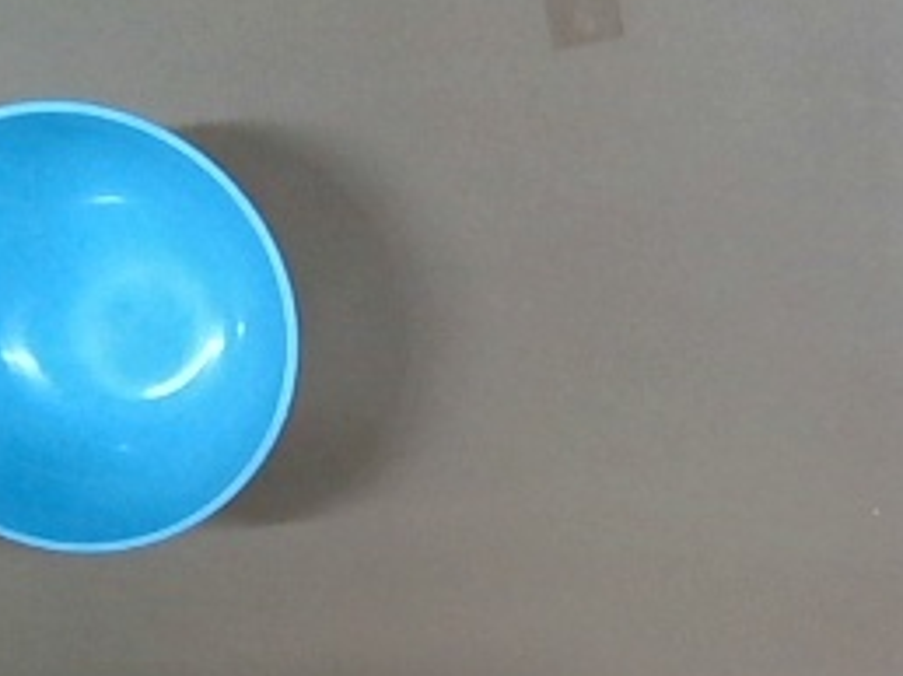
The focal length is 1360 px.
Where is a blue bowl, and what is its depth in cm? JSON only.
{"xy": [64, 288], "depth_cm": 44.8}
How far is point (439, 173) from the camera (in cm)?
45.1
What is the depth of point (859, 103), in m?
0.45
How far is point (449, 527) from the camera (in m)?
0.48
